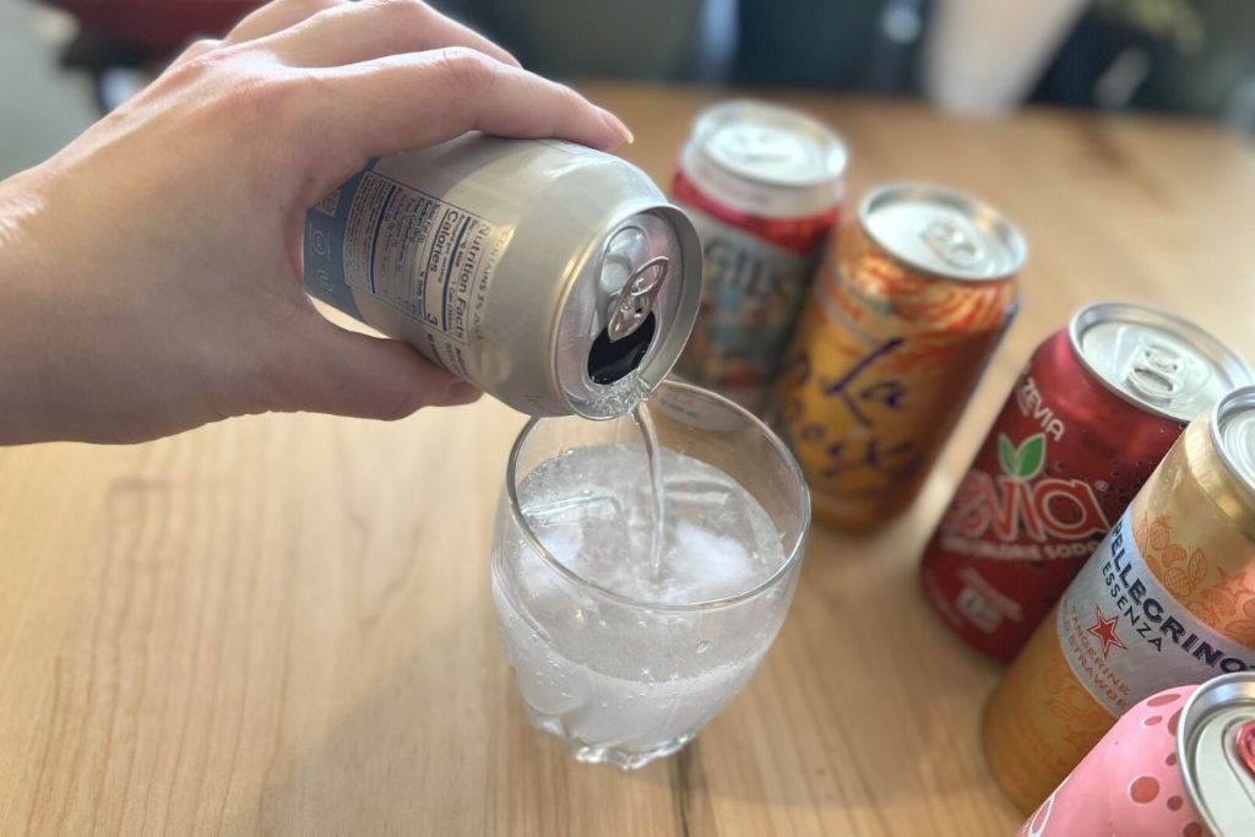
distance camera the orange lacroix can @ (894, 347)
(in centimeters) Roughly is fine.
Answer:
45 centimeters.
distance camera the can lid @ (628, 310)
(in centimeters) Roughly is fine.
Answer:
36 centimeters.
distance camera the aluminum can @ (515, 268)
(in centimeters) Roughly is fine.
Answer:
33 centimeters.
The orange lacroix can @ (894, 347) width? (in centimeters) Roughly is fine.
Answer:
6 centimeters.
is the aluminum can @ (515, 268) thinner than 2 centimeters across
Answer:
No.
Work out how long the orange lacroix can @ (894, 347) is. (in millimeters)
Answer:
111 millimeters.
